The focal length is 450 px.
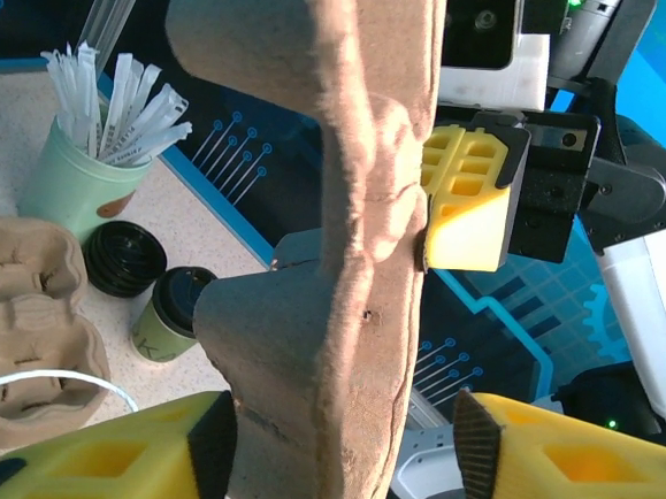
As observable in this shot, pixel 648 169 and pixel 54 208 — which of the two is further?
pixel 54 208

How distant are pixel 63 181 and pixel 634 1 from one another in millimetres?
523

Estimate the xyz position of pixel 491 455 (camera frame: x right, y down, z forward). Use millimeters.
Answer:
(26, 33, 72)

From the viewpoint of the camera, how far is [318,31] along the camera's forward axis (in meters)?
0.061

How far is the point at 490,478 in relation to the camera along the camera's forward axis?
2.85 inches

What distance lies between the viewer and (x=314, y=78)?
0.216ft

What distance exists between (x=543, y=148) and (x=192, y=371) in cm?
50.9

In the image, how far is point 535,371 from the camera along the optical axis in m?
0.749

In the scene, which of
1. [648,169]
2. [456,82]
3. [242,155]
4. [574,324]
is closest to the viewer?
[456,82]

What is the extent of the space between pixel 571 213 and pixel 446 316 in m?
0.585

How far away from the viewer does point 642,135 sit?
0.864ft

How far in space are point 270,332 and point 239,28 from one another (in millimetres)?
57

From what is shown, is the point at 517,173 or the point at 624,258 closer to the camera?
the point at 517,173

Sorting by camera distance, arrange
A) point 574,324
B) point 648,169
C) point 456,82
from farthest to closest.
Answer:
point 574,324, point 648,169, point 456,82

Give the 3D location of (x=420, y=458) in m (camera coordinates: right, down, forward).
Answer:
(0.093, 0.222, 0.473)

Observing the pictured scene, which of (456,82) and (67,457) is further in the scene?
(456,82)

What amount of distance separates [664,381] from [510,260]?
1.201 feet

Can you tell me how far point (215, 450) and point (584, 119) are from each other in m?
0.196

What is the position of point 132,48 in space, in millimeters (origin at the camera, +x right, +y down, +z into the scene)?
(-349, -350, 780)

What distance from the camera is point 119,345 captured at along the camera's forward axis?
535mm

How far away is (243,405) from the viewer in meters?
0.108

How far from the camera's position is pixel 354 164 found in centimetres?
7.5

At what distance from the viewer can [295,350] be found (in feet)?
0.289
